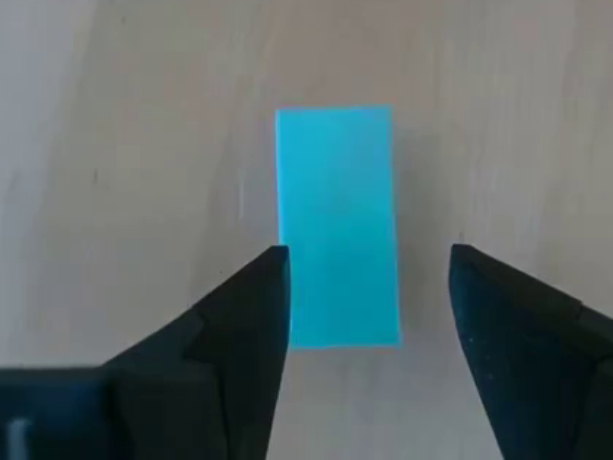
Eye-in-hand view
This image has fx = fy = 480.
**check: width of the teal block < 6 cm?**
yes

**How far does the camera sit from the teal block, in centimetres? Number only.**
11.7

**How much length does the teal block have, in centimetres? Number only.**
5.8

